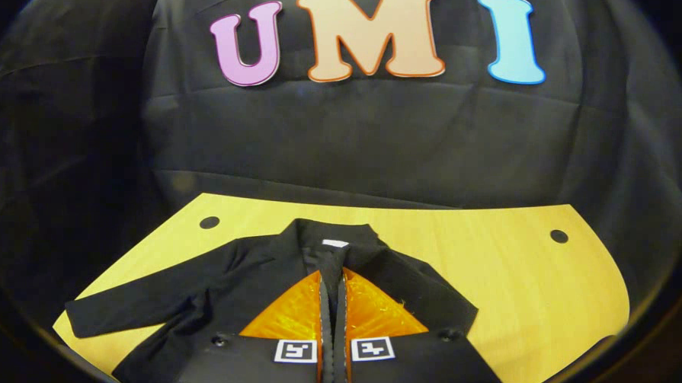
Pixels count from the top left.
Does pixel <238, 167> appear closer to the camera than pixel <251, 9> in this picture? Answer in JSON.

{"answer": false}

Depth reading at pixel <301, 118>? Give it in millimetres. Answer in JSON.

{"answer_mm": 707}

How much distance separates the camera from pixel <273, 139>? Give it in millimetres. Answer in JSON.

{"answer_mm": 769}

